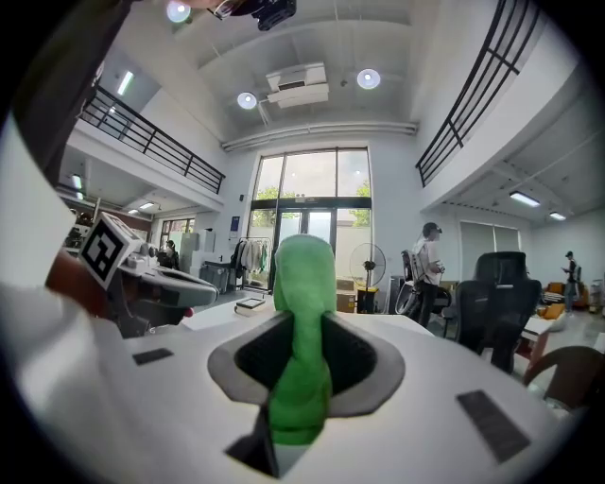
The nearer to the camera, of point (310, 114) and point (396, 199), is point (396, 199).
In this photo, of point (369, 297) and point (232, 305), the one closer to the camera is point (232, 305).
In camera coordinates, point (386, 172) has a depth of 3.3 meters.
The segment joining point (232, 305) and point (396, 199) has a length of 3.8 meters.
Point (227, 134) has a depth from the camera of 4.1 meters.
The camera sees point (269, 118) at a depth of 3.8 meters.
